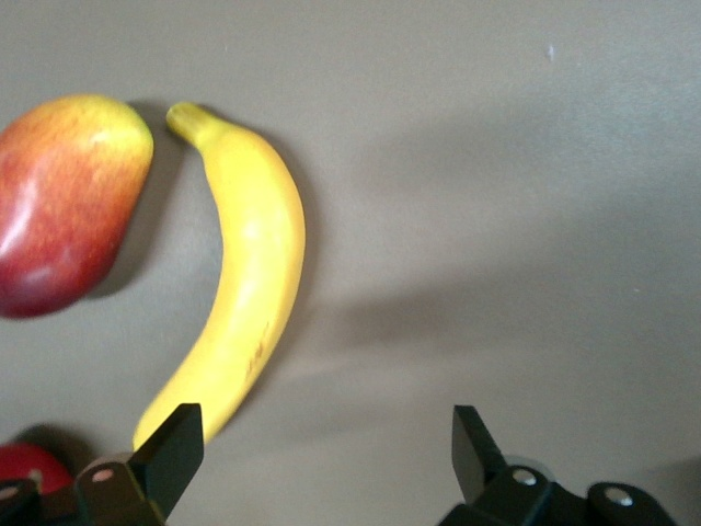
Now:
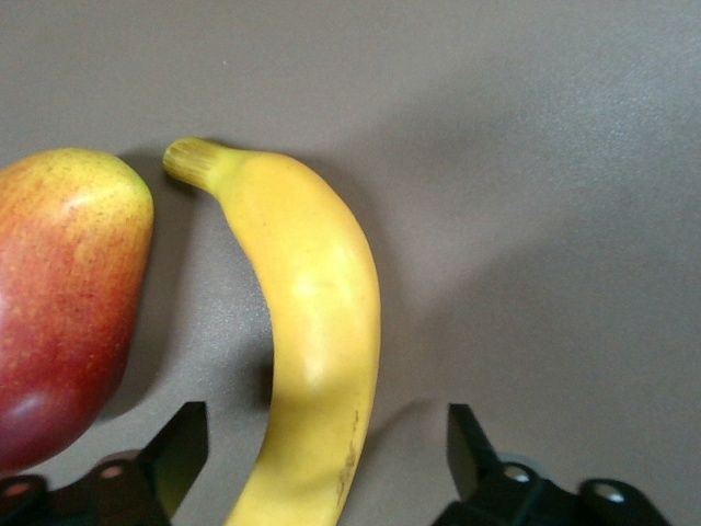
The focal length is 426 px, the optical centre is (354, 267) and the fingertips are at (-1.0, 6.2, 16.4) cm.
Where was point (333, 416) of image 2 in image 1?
[252, 322]
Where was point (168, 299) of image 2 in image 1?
[153, 219]
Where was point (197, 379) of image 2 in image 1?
[165, 283]
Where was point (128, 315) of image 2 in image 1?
[123, 225]
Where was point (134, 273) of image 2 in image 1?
[131, 196]
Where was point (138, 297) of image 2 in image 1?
[131, 214]
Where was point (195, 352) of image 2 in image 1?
[167, 262]
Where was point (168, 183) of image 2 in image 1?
[167, 134]
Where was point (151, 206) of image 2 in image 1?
[152, 150]
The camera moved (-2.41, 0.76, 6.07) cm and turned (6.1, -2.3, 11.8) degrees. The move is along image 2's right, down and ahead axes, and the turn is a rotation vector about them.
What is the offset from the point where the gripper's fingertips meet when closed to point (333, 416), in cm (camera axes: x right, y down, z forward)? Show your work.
Same point in image 1: (252, 322)
Lens distortion: small
With the camera's turn undone = (252, 322) rotated by (-6.1, 2.3, -11.8) degrees = (286, 386)
Disparity in x = 286 - 333 = -47 px
Pixels from centre = 286 - 354 = -68 px
Depth = (focal length × move right - pixels from centre × move ahead) / disparity = (426 × (-2.41) - (-68) × 6.07) / (-47) = (-1026.66 - (-412.76)) / (-47) = -613.9 / (-47) = 13.1 cm
Right of the camera = (x - centre x) × depth / focal length = (333 - 354) × 13.1 / 426 = -0.6 cm
Down from the camera = (y - centre y) × depth / focal length = (416 - 267) × 13.1 / 426 = 4.6 cm
From the fingertips = (right, down, depth) - fingertips = (-0.6, 4.6, 13.1) - (-1.0, 6.2, 16.4) = (0.4, -1.6, -3.3) cm
Would the fingertips close on that exact spot? no
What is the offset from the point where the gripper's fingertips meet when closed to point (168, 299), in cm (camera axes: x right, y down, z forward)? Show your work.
Same point in image 1: (153, 219)
Lens distortion: small
With the camera's turn undone = (153, 219) rotated by (-6.1, 2.3, -11.8) degrees = (173, 304)
Disparity in x = 173 - 168 = 5 px, too small to triangulate
Depth by eye ≈ 17.5 cm
Right of the camera = (x - centre x) × depth / focal length = (168 - 354) × 17.5 / 426 = -7.6 cm
Down from the camera = (y - centre y) × depth / focal length = (299 - 267) × 17.5 / 426 = 1.3 cm
From the fingertips = (right, down, depth) - fingertips = (-7.6, 1.3, 17.5) - (-1.0, 6.2, 16.4) = (-6.6, -4.9, 1.1) cm
Would the fingertips close on that exact spot? no
